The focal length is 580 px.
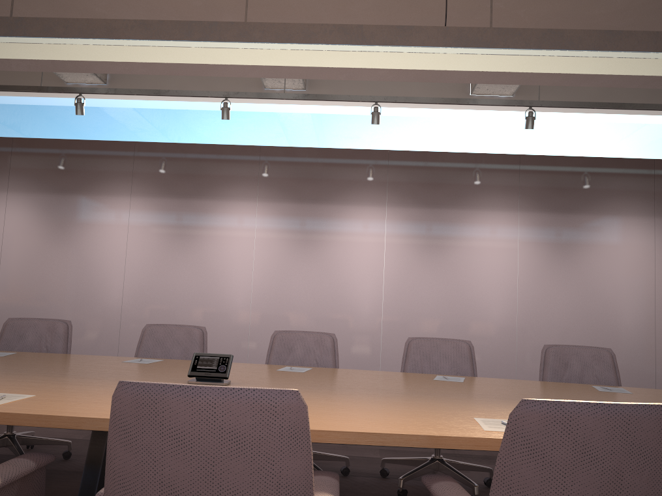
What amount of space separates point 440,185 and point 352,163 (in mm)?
1082

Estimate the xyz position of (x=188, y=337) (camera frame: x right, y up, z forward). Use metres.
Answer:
(-1.04, -0.66, 4.22)

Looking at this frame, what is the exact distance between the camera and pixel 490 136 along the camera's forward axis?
726 centimetres

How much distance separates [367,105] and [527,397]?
5186mm

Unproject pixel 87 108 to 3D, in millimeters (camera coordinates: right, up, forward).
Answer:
(-3173, 1821, 7542)

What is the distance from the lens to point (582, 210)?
6783 mm

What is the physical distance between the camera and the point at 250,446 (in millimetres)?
1373

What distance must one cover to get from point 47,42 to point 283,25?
120cm

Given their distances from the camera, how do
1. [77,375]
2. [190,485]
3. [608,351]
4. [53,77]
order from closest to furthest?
[190,485]
[77,375]
[608,351]
[53,77]

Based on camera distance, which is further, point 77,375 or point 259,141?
point 259,141

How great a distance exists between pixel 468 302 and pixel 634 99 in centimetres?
314

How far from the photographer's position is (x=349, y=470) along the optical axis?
3.92 metres

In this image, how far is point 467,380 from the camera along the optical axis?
341 centimetres

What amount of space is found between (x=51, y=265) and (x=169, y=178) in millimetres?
1784

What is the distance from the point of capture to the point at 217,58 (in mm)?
2997

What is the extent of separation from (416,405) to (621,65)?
1.94m

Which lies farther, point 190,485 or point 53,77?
point 53,77

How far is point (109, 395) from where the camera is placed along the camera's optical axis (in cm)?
231

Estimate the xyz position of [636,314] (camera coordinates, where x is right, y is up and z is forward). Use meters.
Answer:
(3.50, -0.76, 6.63)

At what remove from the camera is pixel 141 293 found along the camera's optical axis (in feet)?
22.7

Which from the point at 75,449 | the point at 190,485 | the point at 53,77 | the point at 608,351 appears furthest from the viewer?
the point at 53,77

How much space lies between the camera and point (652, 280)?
6.66 m

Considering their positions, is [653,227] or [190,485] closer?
[190,485]
